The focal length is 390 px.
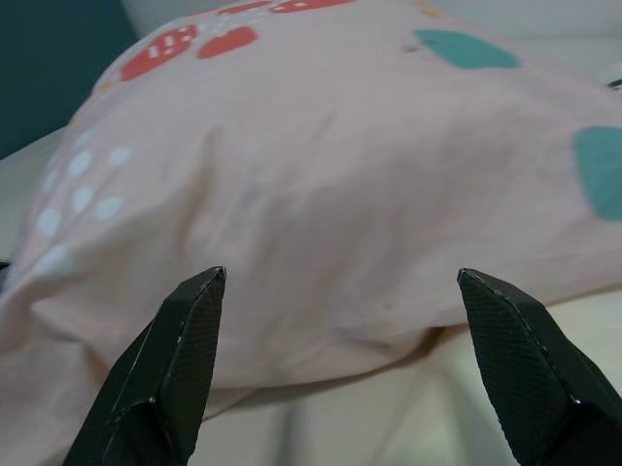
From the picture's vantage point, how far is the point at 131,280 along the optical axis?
0.18m

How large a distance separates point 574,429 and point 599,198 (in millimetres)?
152

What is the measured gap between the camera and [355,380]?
22.7cm

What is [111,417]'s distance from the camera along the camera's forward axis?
0.06m

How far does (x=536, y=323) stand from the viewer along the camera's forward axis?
79 mm

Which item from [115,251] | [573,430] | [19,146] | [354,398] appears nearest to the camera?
[573,430]

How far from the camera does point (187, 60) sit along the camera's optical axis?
10.11 inches

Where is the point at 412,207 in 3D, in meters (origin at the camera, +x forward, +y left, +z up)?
(0.175, -0.045, 0.009)

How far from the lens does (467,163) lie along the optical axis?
17.5cm

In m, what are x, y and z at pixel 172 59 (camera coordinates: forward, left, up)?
(0.272, 0.099, 0.119)

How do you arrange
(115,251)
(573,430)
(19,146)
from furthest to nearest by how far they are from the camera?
(19,146)
(115,251)
(573,430)

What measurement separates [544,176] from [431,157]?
59 millimetres

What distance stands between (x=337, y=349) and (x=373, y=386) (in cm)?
4.4

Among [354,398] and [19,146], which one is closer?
[354,398]

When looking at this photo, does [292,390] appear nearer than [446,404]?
No

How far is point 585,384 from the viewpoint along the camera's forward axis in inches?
2.62

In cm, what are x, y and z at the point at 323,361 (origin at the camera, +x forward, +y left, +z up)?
(19.8, -0.6, -6.8)

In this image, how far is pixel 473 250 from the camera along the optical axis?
0.606ft

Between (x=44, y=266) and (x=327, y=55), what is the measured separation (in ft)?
0.58

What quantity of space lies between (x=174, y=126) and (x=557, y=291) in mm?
207

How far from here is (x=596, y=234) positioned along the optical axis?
18.2cm

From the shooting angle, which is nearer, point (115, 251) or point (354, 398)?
point (115, 251)

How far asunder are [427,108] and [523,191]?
0.06 metres
